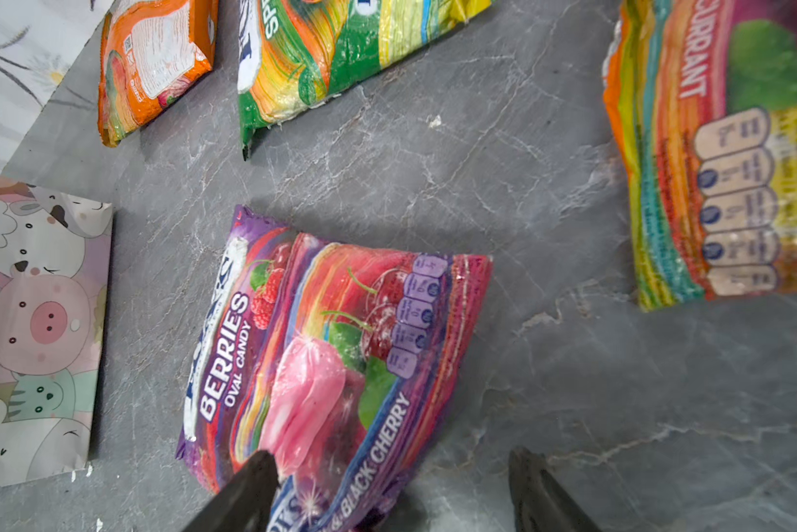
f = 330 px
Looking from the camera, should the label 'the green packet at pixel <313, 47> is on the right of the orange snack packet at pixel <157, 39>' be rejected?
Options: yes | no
no
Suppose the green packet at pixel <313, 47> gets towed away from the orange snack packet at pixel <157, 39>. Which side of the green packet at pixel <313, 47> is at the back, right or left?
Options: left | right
left
